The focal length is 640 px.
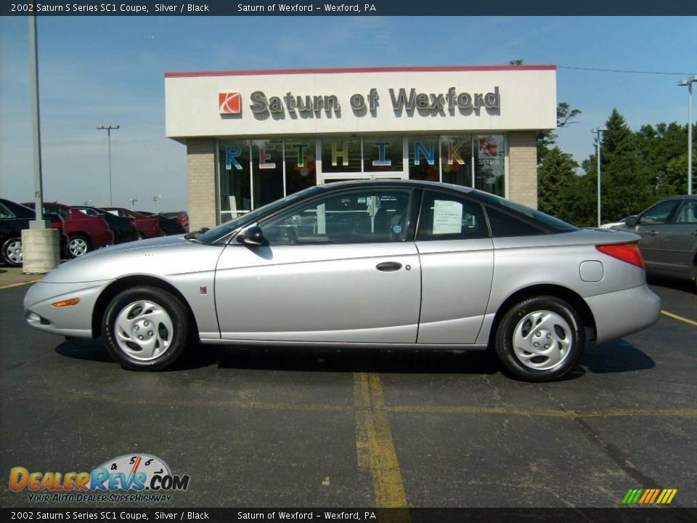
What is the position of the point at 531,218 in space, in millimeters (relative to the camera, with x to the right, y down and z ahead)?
(1462, -344, 5137)

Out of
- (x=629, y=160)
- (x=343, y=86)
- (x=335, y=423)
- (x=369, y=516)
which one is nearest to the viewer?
(x=369, y=516)

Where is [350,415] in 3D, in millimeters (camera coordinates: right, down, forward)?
(12, 1009, 4215)

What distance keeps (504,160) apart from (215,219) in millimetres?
7667

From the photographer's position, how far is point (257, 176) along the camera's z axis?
55.3 ft

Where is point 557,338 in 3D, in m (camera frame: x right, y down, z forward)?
(1.58, 0.58, 4.88)

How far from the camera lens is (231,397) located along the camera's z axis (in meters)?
4.55

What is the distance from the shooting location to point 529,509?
300 centimetres

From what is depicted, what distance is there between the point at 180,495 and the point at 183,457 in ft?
1.35

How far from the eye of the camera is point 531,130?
16375mm

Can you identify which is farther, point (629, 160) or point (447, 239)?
point (629, 160)

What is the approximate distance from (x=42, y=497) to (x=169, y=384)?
1.75 m

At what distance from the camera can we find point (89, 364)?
5344 mm

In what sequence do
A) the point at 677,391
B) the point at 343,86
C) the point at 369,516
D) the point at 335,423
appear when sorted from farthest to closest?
the point at 343,86 > the point at 677,391 > the point at 335,423 > the point at 369,516

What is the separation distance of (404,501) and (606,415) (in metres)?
1.87

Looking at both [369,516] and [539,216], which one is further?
[539,216]

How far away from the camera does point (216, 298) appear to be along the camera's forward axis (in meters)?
4.88

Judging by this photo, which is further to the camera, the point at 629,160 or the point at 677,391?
the point at 629,160

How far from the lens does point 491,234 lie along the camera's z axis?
16.4 feet

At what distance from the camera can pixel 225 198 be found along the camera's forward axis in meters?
16.9

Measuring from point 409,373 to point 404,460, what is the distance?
1.72 m

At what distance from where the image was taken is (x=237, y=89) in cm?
1600

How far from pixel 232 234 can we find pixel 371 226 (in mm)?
1083
